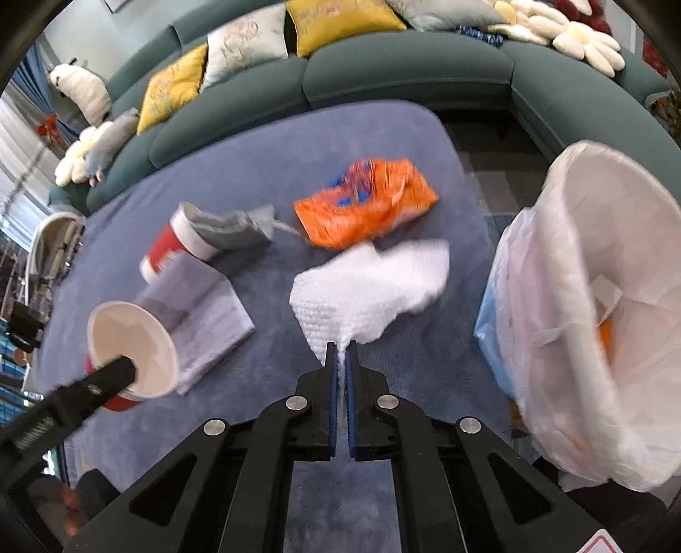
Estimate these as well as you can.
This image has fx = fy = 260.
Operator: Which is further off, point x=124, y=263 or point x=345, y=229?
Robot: point x=124, y=263
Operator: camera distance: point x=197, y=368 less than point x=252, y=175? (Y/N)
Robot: Y.
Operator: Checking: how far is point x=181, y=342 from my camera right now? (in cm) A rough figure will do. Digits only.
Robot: 23
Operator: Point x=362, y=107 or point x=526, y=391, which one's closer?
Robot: point x=526, y=391
